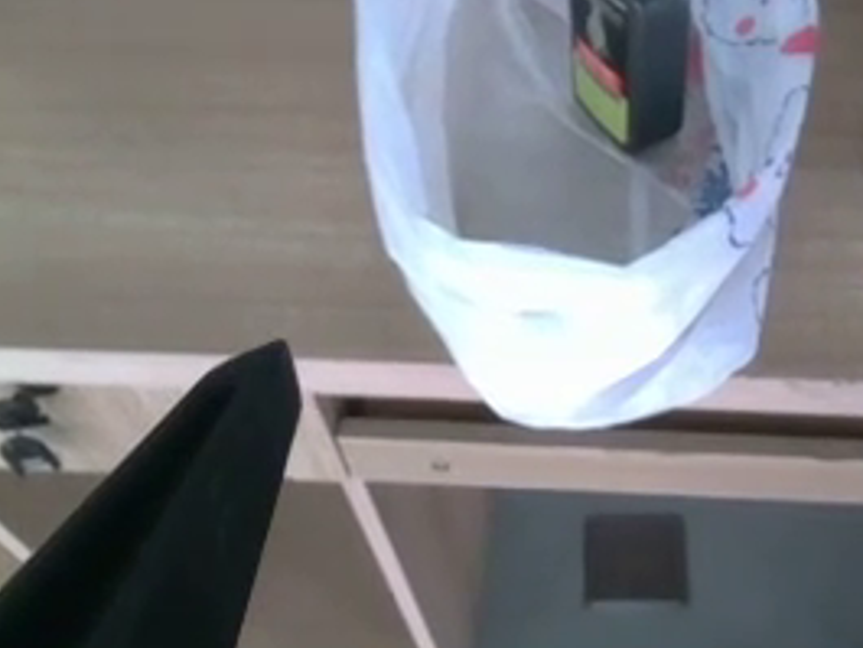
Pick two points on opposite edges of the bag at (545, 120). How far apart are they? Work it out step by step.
Real size: about 19.2 cm
Endpoints: (363, 120), (802, 120)
Size in pixels = 802 - 363 = 439 px
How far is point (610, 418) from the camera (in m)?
0.470
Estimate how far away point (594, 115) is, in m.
0.589
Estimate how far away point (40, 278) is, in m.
0.539
